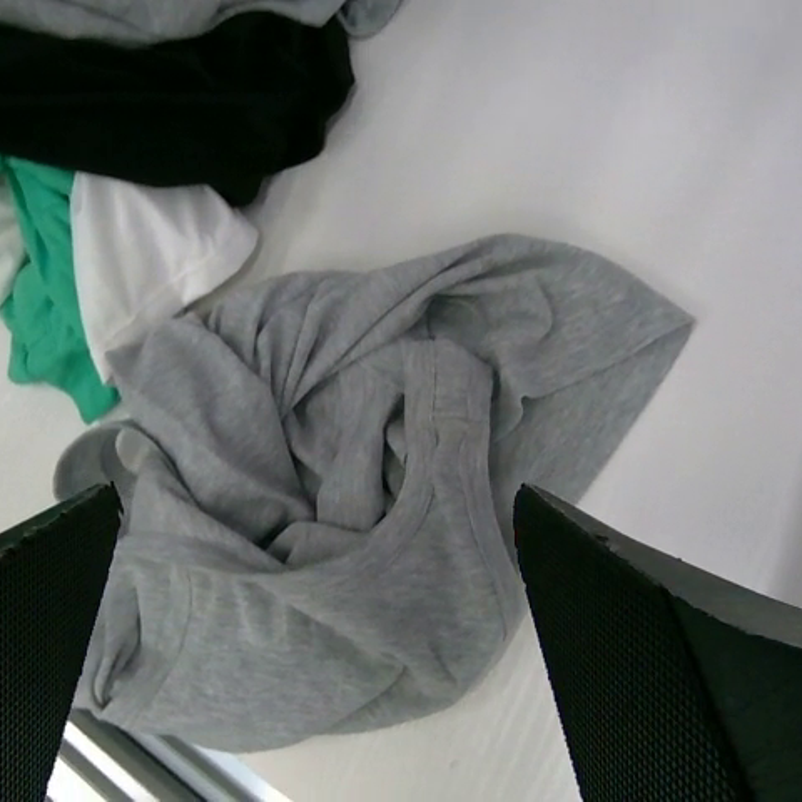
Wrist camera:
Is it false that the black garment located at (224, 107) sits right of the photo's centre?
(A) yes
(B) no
A

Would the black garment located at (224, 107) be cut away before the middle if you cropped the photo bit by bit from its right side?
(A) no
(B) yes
A

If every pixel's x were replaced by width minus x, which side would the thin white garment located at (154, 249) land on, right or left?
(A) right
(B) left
A

